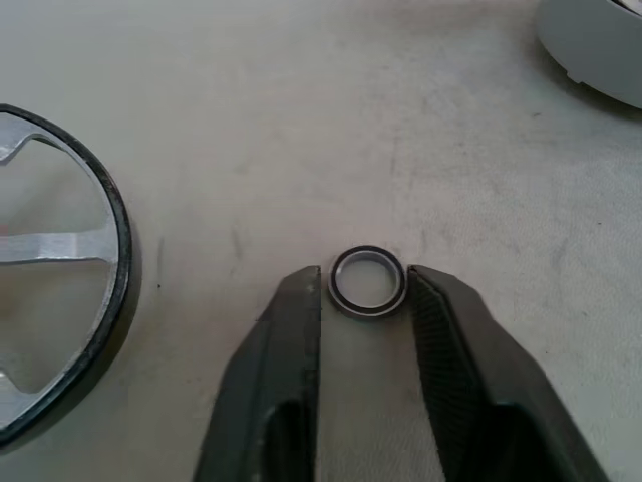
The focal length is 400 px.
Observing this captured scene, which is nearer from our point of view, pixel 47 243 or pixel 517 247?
pixel 47 243

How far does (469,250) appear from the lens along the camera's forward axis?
0.107 metres

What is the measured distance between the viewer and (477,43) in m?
0.153

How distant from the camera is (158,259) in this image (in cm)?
10.7

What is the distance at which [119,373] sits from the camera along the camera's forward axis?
0.094m

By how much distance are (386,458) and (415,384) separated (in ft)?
0.057

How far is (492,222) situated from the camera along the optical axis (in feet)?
0.367

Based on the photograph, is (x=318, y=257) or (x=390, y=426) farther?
(x=318, y=257)

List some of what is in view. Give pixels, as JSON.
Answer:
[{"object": "small metal ring", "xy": [368, 280]}]

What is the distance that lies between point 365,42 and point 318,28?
2.0 centimetres

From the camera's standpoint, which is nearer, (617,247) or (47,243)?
(47,243)

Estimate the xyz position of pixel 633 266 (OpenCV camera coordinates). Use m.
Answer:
(0.084, 0.006, 0.105)

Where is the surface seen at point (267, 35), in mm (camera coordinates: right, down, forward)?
(-21, -81, 154)

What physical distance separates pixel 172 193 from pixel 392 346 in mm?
77

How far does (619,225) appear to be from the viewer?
11.1 centimetres

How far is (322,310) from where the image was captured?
102 mm

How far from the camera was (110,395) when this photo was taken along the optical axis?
0.299 feet

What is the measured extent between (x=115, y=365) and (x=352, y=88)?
113mm
